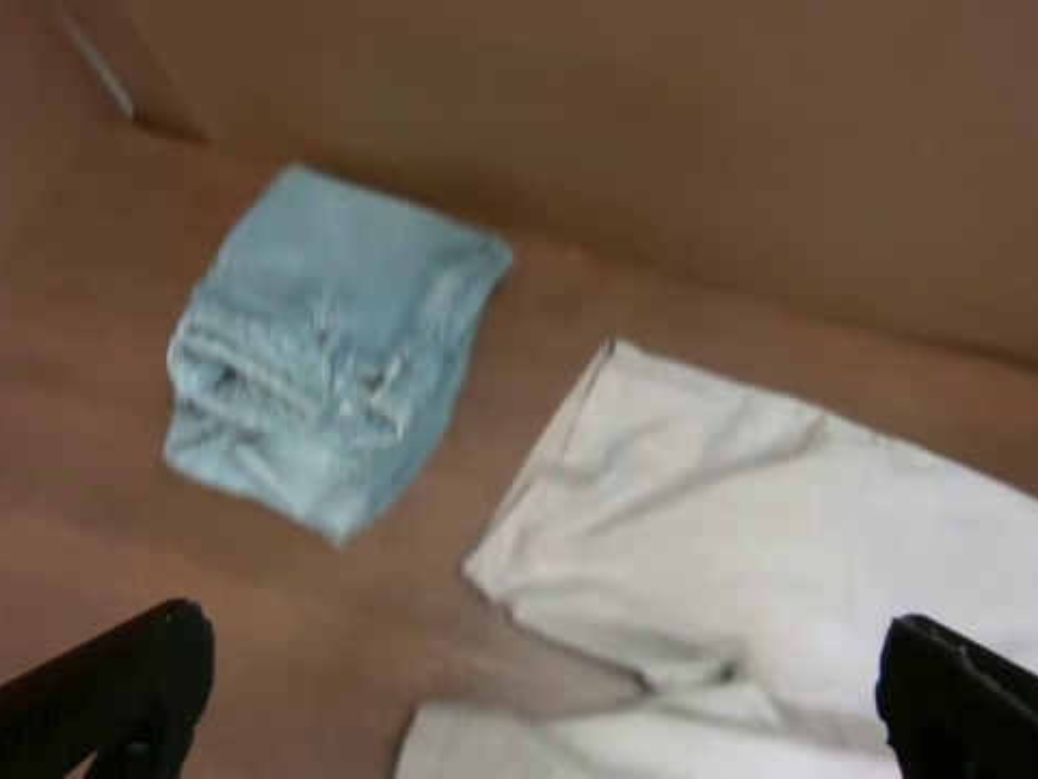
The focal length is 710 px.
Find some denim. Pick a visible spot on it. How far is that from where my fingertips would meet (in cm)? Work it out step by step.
Where the fingertips would meet: pixel (543, 639), depth ≈ 9.5 cm
Denim: pixel (334, 349), depth ≈ 57.3 cm
Ahead = object depth - fingertip depth = 57.3 - 9.5 = 47.8 cm
Right of the fingertips ≈ -17.6 cm
Down from the fingertips ≈ -6.8 cm
Distance = sqrt(ahead^2 + right^2 + down^2) = sqrt(47.8^2 + (-17.6)^2 + (-6.8)^2) = 51.4 cm
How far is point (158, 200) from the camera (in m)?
0.656
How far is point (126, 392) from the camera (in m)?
0.576
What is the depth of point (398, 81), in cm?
52.7
